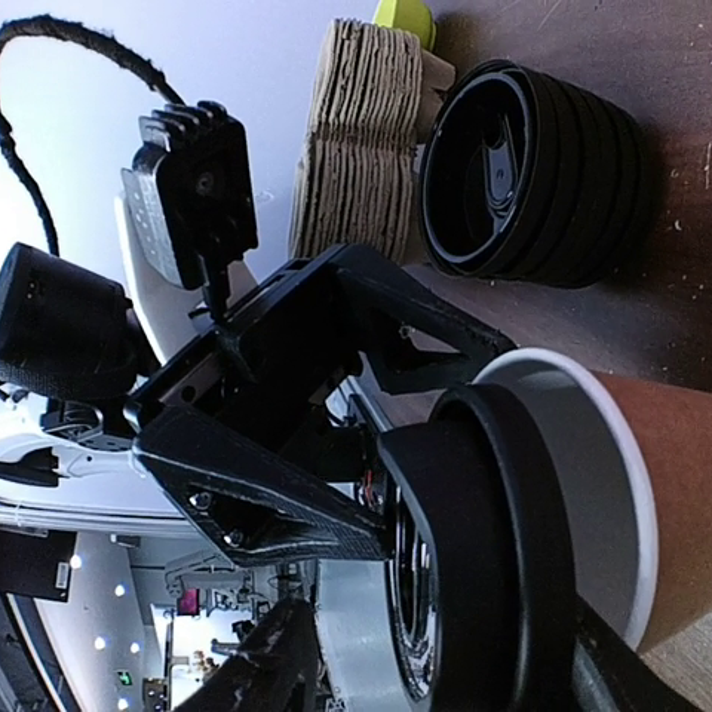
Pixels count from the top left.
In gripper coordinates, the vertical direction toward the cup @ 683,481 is up.
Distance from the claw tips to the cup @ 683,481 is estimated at 2.3 inches.
